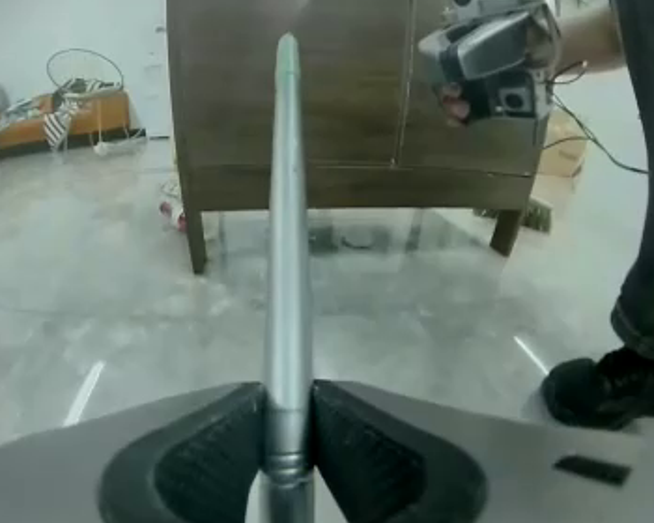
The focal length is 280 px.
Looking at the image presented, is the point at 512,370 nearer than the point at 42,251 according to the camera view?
Yes

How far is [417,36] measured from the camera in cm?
39.1

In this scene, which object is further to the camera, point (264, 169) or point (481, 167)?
point (481, 167)

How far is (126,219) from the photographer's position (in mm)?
700

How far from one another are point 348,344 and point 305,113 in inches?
14.68

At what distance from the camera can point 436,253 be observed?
0.688 meters

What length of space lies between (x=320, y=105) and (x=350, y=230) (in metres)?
0.378

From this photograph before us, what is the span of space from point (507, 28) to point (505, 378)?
423 millimetres

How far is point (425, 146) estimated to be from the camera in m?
0.503

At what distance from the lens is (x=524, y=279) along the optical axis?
2.041 feet

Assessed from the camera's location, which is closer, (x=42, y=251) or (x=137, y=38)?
(x=42, y=251)

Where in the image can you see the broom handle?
(288,249)

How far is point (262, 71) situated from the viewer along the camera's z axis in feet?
1.215

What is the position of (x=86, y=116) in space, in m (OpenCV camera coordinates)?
(-2.242, -1.355, 1.876)

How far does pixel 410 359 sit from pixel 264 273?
308 mm

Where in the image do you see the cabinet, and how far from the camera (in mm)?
(225, 43), 332 mm

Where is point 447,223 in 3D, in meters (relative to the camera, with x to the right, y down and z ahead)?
(0.382, -0.116, 0.863)

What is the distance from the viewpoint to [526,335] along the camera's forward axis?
45.6 cm

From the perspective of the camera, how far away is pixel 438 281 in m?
0.585
